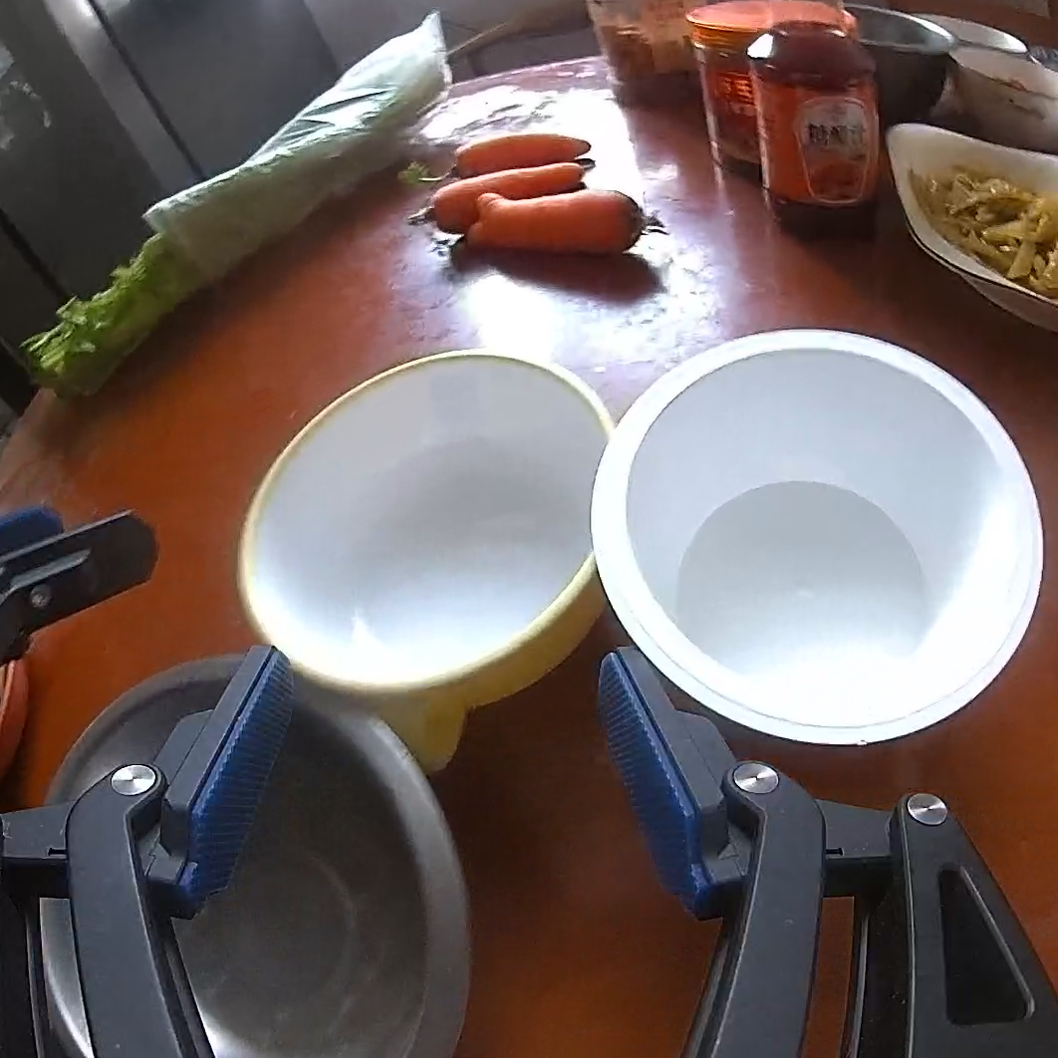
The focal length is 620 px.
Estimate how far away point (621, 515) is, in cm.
13.5
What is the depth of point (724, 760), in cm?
7.8
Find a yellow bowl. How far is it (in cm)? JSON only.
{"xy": [414, 541], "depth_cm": 20.4}
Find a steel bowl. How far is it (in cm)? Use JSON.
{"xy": [326, 968], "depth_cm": 13.6}
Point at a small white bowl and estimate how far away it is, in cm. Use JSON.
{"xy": [819, 537], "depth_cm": 15.7}
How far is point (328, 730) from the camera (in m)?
0.140
